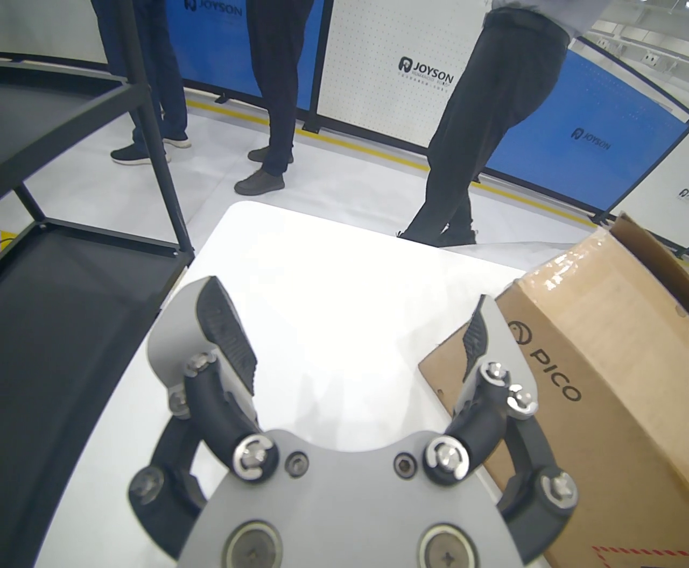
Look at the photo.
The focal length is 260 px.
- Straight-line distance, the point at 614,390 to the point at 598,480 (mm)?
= 76
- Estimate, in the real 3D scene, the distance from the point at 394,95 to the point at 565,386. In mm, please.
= 2220
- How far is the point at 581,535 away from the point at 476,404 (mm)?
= 242
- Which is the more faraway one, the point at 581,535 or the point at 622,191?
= point at 622,191
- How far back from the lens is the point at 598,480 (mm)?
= 159
